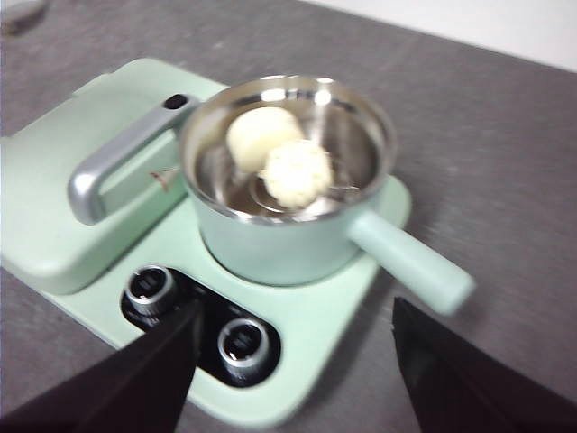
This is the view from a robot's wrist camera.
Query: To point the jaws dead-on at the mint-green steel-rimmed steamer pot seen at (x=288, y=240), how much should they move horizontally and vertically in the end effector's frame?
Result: 5 mm to the left; 40 mm down.
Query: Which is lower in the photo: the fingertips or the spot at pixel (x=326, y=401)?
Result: The spot at pixel (x=326, y=401).
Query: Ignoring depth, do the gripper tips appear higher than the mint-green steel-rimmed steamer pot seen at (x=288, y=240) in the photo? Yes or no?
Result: No.
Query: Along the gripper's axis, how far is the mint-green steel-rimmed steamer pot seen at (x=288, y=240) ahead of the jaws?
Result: Roughly 139 mm.
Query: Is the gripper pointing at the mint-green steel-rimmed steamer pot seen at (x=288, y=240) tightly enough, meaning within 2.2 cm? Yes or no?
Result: no
